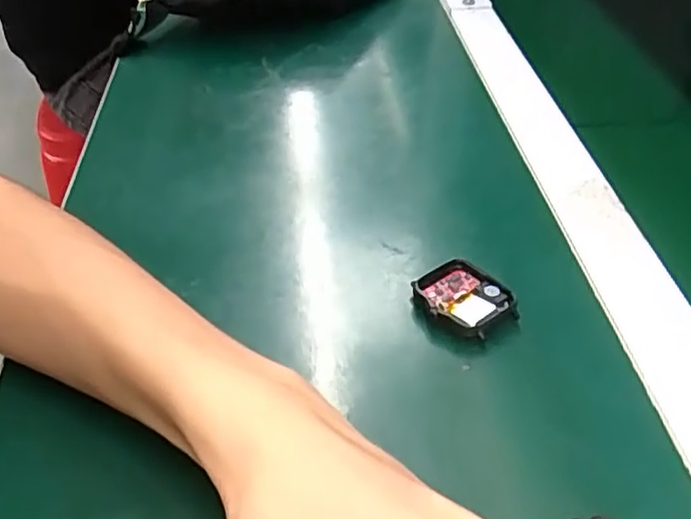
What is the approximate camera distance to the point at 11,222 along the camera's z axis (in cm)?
29.3

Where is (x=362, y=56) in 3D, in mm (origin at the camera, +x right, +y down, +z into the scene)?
(13, -175, 569)

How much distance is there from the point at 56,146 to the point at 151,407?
1.05 meters

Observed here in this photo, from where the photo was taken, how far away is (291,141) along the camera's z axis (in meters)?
0.45

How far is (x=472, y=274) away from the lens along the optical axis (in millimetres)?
333

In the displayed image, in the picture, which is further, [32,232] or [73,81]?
[73,81]

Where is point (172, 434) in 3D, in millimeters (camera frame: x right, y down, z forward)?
(-66, 66, 234)

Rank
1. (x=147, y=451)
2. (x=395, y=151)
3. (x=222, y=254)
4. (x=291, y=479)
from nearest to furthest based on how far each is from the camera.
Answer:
(x=291, y=479) → (x=147, y=451) → (x=222, y=254) → (x=395, y=151)

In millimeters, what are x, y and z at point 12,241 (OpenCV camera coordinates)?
(-155, -8, 286)

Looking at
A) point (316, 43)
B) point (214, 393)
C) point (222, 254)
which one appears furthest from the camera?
point (316, 43)

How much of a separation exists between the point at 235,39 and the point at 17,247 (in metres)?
0.38

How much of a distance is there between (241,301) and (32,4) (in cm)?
80.4

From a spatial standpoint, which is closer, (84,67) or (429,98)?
(429,98)

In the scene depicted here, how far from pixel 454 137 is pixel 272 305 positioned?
0.20 meters

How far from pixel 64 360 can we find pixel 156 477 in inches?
2.50

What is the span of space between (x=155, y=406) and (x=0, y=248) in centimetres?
11.7

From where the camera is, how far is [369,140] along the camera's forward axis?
44.6cm

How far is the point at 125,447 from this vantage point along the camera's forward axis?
26.0 cm

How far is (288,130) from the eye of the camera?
17.91 inches

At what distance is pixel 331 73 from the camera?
0.54 metres

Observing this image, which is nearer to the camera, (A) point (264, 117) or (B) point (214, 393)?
(B) point (214, 393)

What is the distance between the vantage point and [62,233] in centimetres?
29.1

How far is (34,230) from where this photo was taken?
29.1cm
